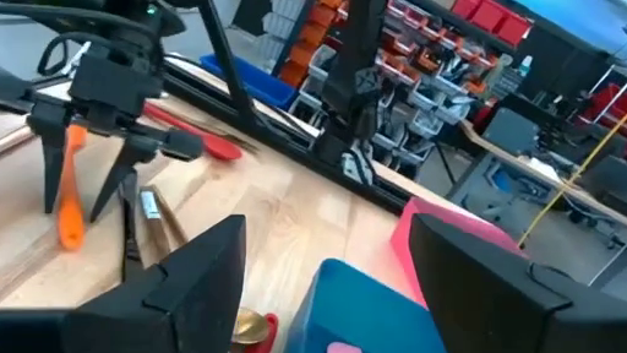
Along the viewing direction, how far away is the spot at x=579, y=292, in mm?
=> 67 millimetres
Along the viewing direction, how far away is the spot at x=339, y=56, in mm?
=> 551 millimetres
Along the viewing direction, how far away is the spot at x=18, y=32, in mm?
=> 2218 millimetres
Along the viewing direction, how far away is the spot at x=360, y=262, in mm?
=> 487 millimetres
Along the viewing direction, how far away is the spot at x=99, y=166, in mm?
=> 396 millimetres
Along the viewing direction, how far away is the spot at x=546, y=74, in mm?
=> 3992 millimetres
